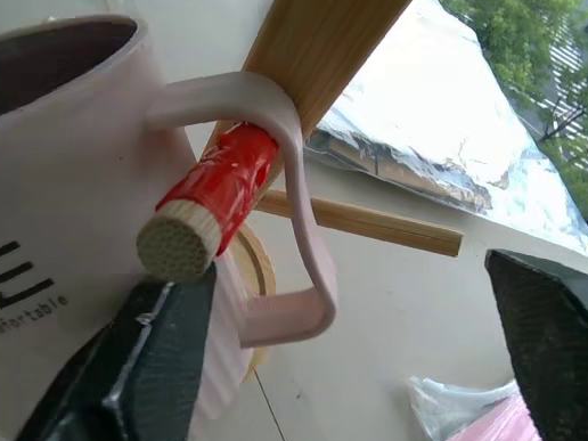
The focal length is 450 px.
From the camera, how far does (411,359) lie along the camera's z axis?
0.27 metres

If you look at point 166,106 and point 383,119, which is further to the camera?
point 383,119

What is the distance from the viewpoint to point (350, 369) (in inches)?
9.84

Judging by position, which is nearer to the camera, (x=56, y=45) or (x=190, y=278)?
(x=190, y=278)

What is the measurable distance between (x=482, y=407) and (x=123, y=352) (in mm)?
267

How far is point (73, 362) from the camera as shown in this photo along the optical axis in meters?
0.07

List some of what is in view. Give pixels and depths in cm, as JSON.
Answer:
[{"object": "red-tipped peg", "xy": [217, 189], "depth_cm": 6.8}]

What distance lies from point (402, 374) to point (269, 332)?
16.3cm

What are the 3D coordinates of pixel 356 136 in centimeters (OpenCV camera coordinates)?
(4.5, -6.1, 32.2)

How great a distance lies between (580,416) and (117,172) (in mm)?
84

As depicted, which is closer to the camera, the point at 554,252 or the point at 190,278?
the point at 190,278

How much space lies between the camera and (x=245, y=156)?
78 mm

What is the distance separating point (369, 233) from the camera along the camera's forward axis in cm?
13.9

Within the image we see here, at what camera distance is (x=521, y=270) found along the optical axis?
0.282ft

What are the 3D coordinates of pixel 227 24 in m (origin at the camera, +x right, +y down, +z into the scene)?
(-0.053, -0.158, 0.361)

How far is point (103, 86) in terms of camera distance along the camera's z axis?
72mm

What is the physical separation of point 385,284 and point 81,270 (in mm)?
247

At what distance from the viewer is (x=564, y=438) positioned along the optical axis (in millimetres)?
71
